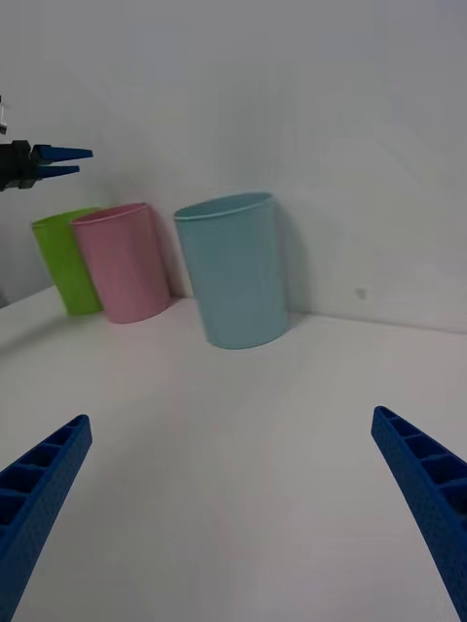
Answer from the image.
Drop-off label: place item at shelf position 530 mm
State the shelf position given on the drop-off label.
530 mm
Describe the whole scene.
Three plastic bins in green, pink and light blue stand in a row on a white surface against a pale wall. Dark blue gripper fingers reach in from the lower left and lower right edges. Another gripper with blue fingers is partly visible at the upper left.
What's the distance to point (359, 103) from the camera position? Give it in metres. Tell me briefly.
Approximately 0.465 meters.
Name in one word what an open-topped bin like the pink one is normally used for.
Storage
